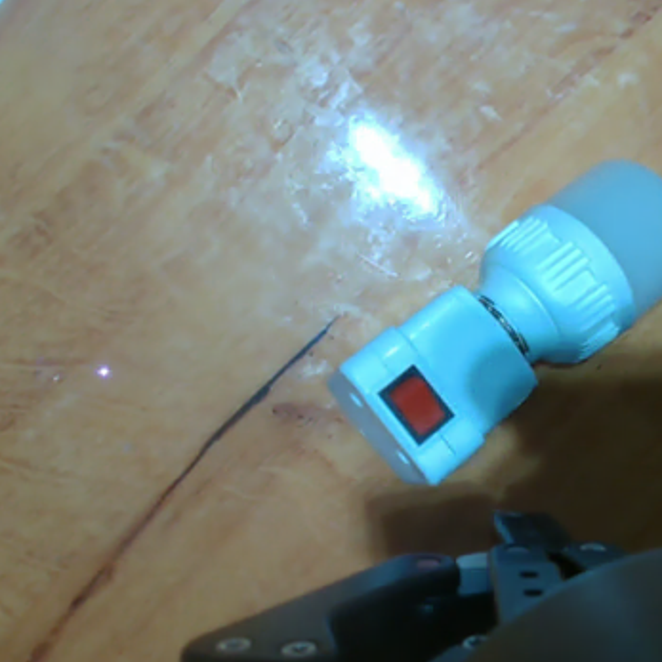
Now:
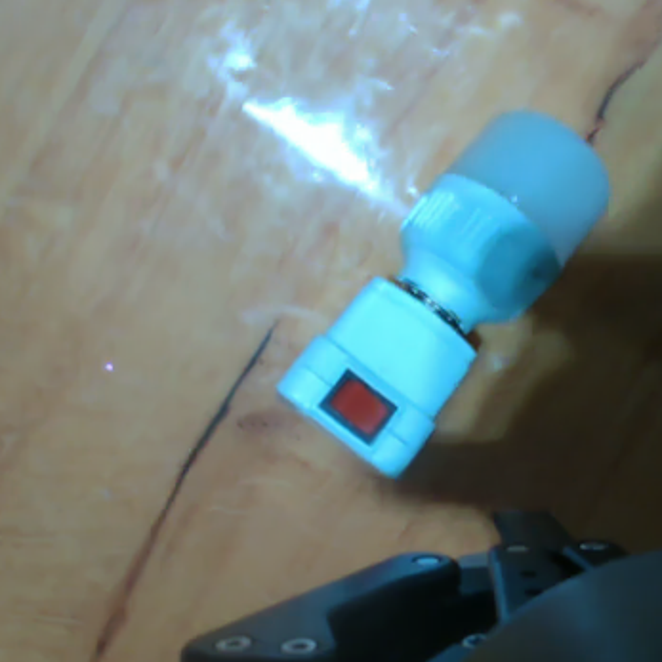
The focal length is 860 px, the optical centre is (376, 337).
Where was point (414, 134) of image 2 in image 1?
[512, 167]
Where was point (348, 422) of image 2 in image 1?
[403, 417]
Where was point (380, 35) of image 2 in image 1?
[501, 66]
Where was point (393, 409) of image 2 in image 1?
[450, 415]
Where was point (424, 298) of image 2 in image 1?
[498, 317]
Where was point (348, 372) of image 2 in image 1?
[413, 368]
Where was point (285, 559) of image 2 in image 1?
[286, 555]
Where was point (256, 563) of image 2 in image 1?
[256, 552]
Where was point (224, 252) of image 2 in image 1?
[302, 238]
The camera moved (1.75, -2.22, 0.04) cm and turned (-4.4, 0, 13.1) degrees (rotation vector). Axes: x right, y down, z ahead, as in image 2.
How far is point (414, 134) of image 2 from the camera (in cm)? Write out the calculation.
Same point in image 1: (512, 167)
Lens distortion: small
With the camera's turn undone = (512, 167) rotated by (4.4, 0, -13.1) degrees = (464, 71)
Disparity in y = 71 - 134 = -63 px
Pixels from centre = 71 - 337 = -266 px
Depth = (focal length * move down - pixels from centre * move ahead) / disparity = (860 * (-2.22) - (-266) * 0.04) / (-63) = (-1909.2 - (-10.64)) / (-63) = -1898.56 / (-63) = 30.1 cm
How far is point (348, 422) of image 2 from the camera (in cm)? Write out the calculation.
Same point in image 1: (403, 417)
Lens distortion: small
With the camera's turn undone = (403, 417) rotated by (4.4, 0, -13.1) degrees = (413, 343)
Disparity in y = 343 - 422 = -79 px
Pixels from centre = 343 - 337 = 6 px
Depth = (focal length * move down - pixels from centre * move ahead) / disparity = (860 * (-2.22) - 6 * 0.04) / (-79) = (-1909.2 - 0.24) / (-79) = -1909.44 / (-79) = 24.2 cm
